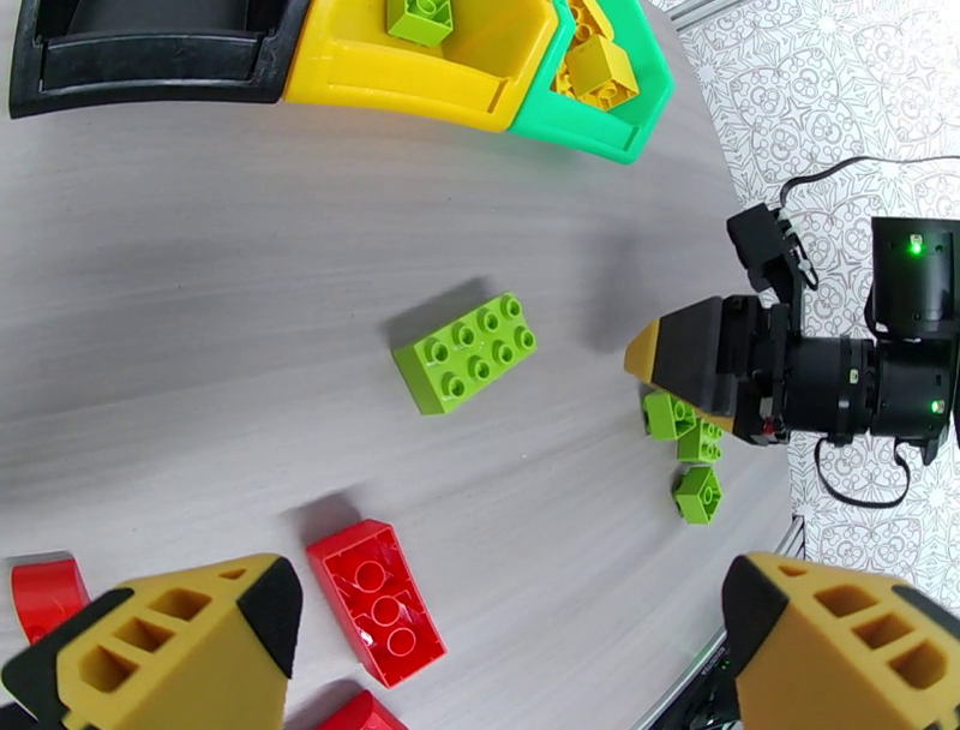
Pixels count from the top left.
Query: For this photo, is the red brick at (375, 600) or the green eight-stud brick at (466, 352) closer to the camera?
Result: the red brick
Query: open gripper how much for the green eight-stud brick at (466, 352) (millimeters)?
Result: ~32 mm
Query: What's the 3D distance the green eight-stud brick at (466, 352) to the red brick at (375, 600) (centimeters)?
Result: ~11.1 cm
